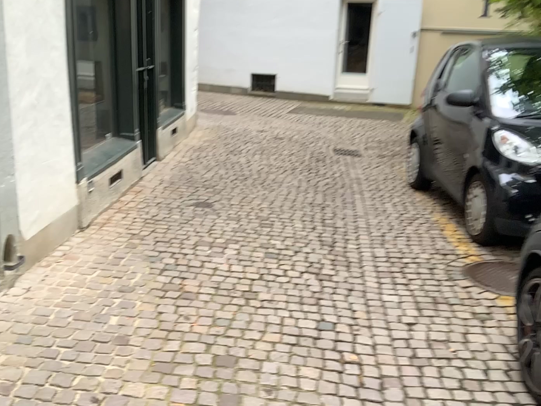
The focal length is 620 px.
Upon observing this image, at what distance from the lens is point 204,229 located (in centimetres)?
478

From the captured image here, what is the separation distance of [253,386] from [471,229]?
2.86 metres

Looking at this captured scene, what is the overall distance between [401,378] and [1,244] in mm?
2215

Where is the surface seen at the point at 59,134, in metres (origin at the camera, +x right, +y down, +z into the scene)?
(-1.35, -0.44, 3.93)

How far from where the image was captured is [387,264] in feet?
14.2

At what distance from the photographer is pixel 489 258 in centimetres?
451

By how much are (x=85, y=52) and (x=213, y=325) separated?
7.48 feet

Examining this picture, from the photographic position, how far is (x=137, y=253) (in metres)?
4.16

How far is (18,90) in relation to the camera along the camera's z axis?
3.34 metres

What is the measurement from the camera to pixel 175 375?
2.75 metres

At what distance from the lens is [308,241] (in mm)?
4711

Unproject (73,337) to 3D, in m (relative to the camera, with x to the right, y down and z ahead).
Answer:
(-0.97, 0.66, 2.99)

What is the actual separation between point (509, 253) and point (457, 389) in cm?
210

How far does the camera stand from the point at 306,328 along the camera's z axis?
3297mm

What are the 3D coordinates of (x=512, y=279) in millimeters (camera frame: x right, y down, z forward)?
(1583, 503, 4158)

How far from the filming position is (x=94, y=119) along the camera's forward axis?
475 cm

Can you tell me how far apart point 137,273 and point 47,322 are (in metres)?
0.81
